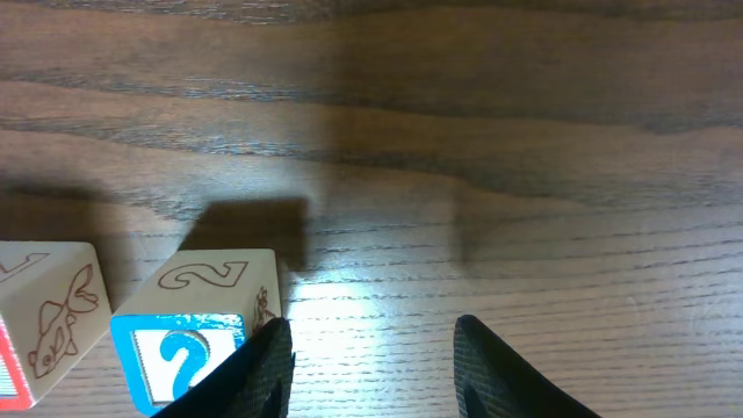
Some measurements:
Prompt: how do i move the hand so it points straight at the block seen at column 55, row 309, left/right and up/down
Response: You'd go 3.1 inches left and 0.3 inches up.

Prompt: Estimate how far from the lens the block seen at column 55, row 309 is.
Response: Somewhere near 3.7 inches.

